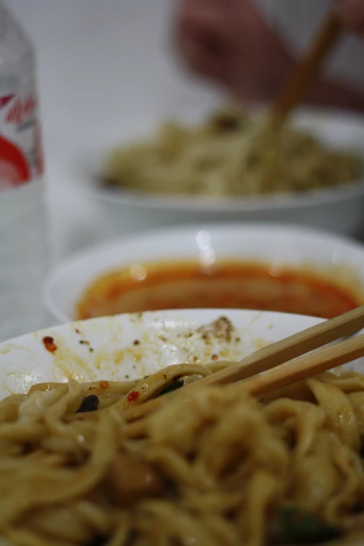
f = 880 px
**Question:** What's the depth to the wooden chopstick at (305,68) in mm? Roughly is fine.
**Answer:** 525 mm

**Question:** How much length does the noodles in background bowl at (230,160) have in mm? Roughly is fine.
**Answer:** 159 mm

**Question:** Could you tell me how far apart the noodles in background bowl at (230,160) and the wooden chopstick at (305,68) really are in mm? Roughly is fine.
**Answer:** 71 mm

